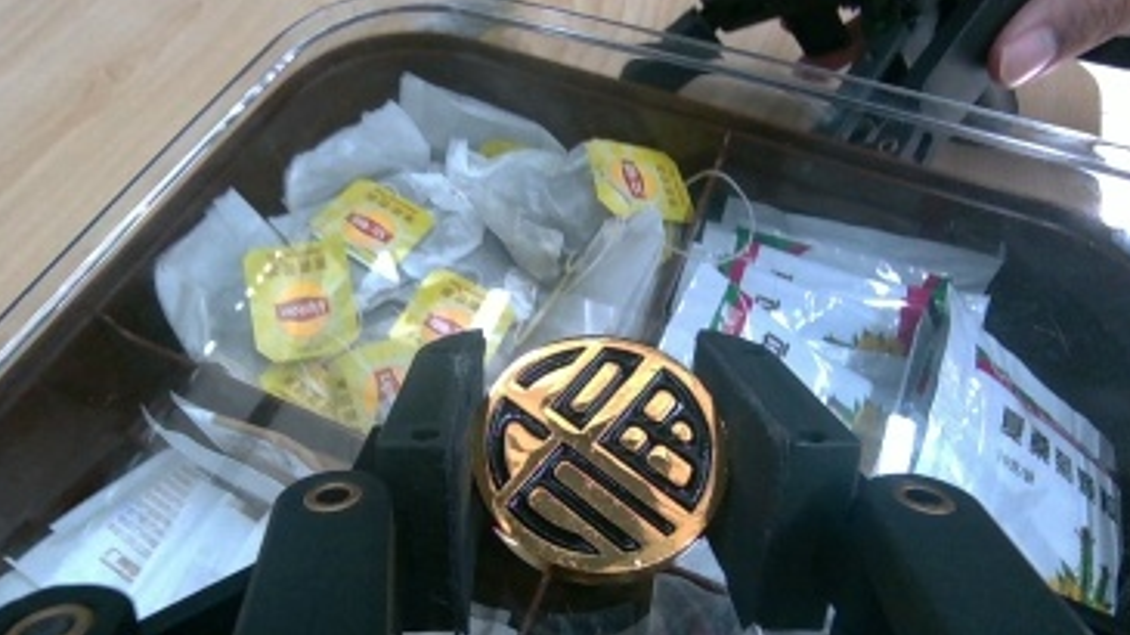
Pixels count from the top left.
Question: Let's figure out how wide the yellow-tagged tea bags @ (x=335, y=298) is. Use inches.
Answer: ~1.1 inches

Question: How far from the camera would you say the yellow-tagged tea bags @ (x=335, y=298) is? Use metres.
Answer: ~0.183 metres

